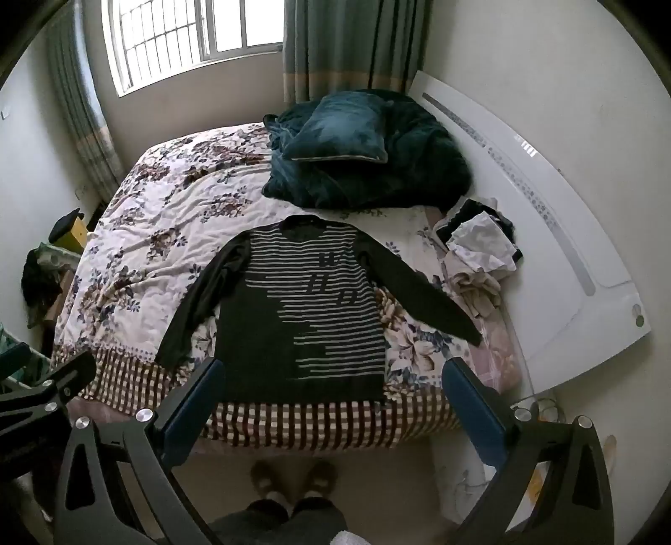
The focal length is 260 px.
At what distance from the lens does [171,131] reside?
1.425 metres

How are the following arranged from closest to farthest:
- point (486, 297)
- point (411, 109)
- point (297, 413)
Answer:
1. point (297, 413)
2. point (486, 297)
3. point (411, 109)

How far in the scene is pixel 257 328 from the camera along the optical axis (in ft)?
2.306

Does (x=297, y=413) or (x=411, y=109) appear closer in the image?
(x=297, y=413)

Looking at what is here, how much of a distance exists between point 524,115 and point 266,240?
43.45 inches

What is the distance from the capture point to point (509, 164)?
729 mm

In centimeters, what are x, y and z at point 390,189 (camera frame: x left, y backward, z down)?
(-21.9, -93.0, -37.0)

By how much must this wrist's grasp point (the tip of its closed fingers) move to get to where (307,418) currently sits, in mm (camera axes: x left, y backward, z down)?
(68, -450, 296)

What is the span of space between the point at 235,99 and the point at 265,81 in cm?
25.5

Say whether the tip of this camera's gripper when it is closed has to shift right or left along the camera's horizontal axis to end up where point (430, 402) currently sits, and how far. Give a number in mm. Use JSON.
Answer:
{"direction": "right", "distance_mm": 261}

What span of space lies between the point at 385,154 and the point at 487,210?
1.421 ft

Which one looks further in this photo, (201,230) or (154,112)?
(154,112)

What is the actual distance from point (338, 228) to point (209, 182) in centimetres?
67.7

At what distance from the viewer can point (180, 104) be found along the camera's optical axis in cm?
126.8

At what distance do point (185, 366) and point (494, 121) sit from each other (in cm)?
142.7

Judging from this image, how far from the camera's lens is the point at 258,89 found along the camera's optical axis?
4.418 ft

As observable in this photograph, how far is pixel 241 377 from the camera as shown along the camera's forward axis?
617 mm

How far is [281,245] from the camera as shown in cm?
87.4

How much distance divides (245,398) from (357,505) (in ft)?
2.426

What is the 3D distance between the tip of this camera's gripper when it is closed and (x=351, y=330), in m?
0.597

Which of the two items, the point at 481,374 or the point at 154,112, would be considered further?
the point at 154,112

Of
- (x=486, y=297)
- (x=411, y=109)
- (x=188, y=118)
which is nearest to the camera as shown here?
(x=486, y=297)

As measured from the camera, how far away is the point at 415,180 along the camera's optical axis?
92.5 cm

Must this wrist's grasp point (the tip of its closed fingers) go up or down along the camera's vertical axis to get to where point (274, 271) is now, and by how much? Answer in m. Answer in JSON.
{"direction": "up", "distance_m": 0.082}

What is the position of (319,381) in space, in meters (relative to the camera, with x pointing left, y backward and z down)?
(0.038, -0.631, 0.249)

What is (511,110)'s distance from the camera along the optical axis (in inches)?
25.84

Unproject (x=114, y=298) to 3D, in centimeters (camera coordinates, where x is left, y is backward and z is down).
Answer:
(81.9, -69.9, 4.9)
